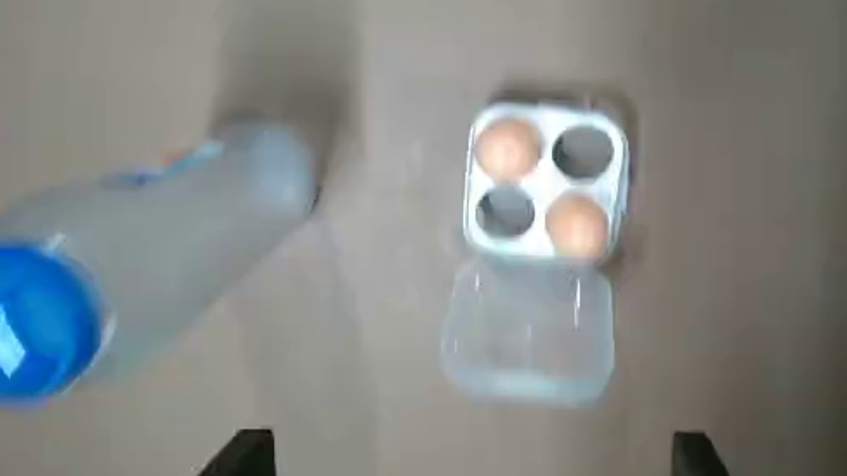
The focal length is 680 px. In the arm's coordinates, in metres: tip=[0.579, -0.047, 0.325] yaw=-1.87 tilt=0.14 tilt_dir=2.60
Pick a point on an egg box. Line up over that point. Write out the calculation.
Egg box: pixel (547, 178)
Going straight down, the gripper lands at: (524, 180)
Error right in the picture ≈ 0.015 m
Error up in the picture ≈ 0.002 m
Picture right, in the arm's axes = (cos(yaw), sin(yaw)) = (cos(-1.87), sin(-1.87)) = (-0.295, -0.956)
Picture up, in the arm's axes = (-sin(yaw), cos(yaw)) = (0.956, -0.295)
Move = error right × picture right + error up × picture up = 0.015 × (-0.295, -0.956) + 0.002 × (0.956, -0.295) = (-0.003, -0.015) m
Goal = tip + move = (0.579, -0.047) + (-0.003, -0.015) = (0.576, -0.062) m
Distance to move = √((-0.003)² + (-0.015)²) = 0.015 m
Lined up before moving (within 0.02 m)? 0.015 < 0.02, so yes
